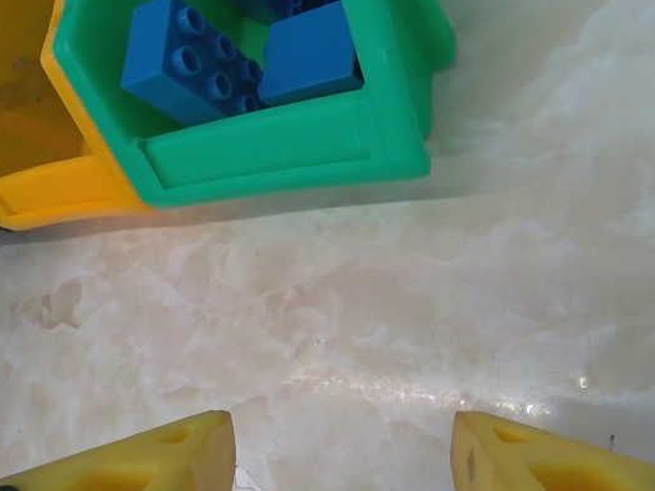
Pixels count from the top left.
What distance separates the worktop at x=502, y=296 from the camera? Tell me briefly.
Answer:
It's about 5.8 inches away.
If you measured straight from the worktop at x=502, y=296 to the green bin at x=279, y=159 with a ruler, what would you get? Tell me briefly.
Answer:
Somewhere around 3.3 inches.
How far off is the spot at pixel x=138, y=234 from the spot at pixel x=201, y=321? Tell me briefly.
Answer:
roughly 2.8 inches
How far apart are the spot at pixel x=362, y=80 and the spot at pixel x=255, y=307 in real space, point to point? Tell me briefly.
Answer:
It's about 3.8 inches.
